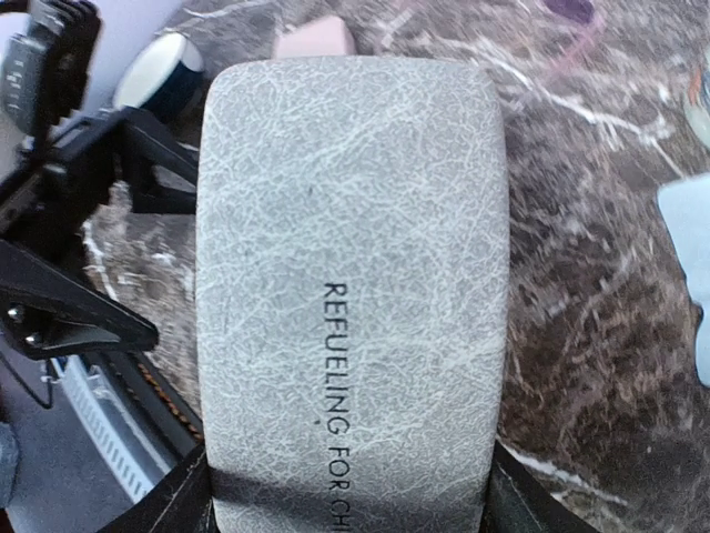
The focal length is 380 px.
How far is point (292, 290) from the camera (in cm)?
7.7
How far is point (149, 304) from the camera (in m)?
0.321
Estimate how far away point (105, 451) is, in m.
0.297
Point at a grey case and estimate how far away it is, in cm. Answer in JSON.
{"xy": [353, 189], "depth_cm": 7.5}
